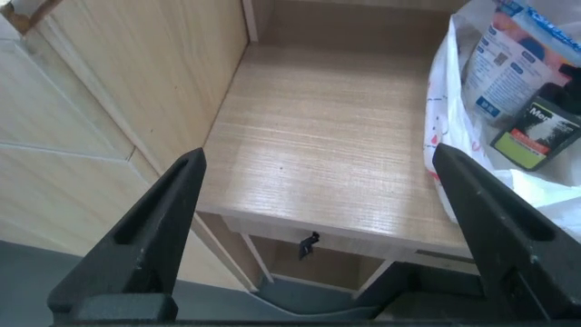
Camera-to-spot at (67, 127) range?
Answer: 0.234 meters
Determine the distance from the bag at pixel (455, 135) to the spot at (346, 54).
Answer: 0.251 meters
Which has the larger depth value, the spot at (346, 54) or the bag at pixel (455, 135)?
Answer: the spot at (346, 54)
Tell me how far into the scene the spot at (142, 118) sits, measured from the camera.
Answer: 0.267 meters
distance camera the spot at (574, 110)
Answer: 0.290 meters
